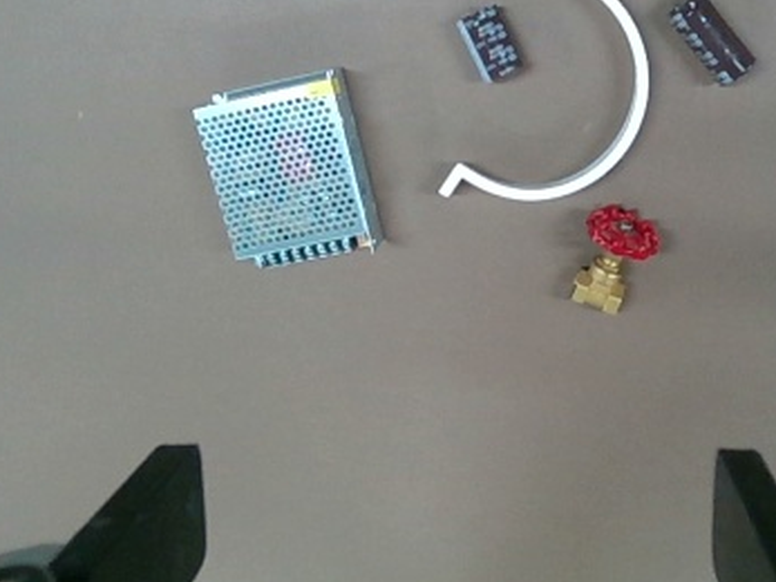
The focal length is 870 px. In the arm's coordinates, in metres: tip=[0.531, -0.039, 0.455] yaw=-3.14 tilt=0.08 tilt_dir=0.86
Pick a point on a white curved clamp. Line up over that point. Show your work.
White curved clamp: at (553, 191)
Spot straight below the gripper: (530, 160)
Offset right in the picture ≈ 0.016 m
Offset up in the picture ≈ -0.019 m
Picture right, in the arm's axes = (cos(yaw), sin(yaw)) = (cos(-3.14), sin(-3.14)) = (-1.000, -0.002)
Picture up, in the arm's axes = (-sin(yaw), cos(yaw)) = (0.002, -1.000)
Move = offset right × picture right + offset up × picture up = 0.016 × (-1.000, -0.002) + (-0.019) × (0.002, -1.000) = (-0.016, 0.019) m
Target = tip + move = (0.531, -0.039) + (-0.016, 0.019) = (0.515, -0.020) m
Length of the move = √((-0.016)² + 0.019²) = 0.025 m
Lined up before moving (within 0.02 m)? 0.025 ≥ 0.02, so no
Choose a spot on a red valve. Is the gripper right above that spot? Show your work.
Red valve: at (618, 227)
Spot straight below the gripper: (530, 160)
Offset right in the picture ≈ 0.060 m
Offset up in the picture ≈ -0.043 m
Picture right, in the arm's axes = (cos(yaw), sin(yaw)) = (cos(-3.14), sin(-3.14)) = (-1.000, -0.002)
Picture up, in the arm's axes = (-sin(yaw), cos(yaw)) = (0.002, -1.000)
Move = offset right × picture right + offset up × picture up = 0.060 × (-1.000, -0.002) + (-0.043) × (0.002, -1.000) = (-0.060, 0.043) m
Target = tip + move = (0.531, -0.039) + (-0.060, 0.043) = (0.471, 0.004) m
Length of the move = √((-0.060)² + 0.043²) = 0.074 m
Lined up (within 0.02 m)? 0.074 ≥ 0.02, so no
